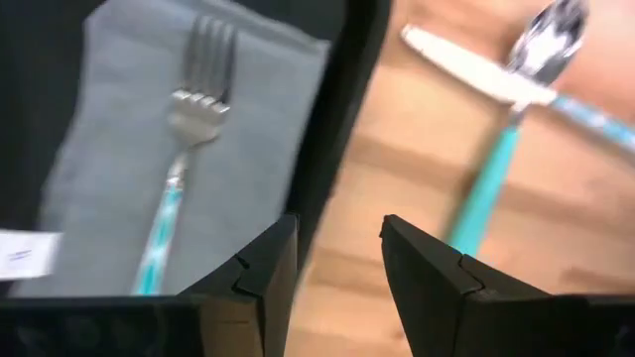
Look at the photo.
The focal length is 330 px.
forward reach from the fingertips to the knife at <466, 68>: 12.1 centimeters.
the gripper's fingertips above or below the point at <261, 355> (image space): Above.
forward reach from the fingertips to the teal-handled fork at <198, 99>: 8.6 centimeters.
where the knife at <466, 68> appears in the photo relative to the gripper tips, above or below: Above.
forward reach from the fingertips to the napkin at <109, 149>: 7.3 centimeters.
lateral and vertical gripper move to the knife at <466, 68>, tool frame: 8.6 centimeters to the right and 4.9 centimeters up.
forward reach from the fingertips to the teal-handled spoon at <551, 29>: 11.9 centimeters.
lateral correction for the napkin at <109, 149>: Left.
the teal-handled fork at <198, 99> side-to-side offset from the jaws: 7.5 centimeters to the left.
